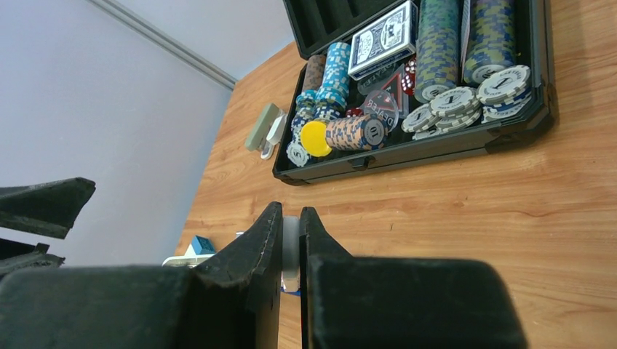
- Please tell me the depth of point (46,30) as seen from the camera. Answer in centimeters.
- 70.9 centimeters
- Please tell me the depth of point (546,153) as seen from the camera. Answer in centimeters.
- 24.3 centimeters
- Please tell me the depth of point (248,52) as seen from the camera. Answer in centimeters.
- 83.5 centimeters
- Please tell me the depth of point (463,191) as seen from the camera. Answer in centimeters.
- 28.2 centimeters
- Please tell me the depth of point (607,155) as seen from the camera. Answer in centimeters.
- 21.5 centimeters
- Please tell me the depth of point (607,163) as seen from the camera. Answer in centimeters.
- 21.3 centimeters
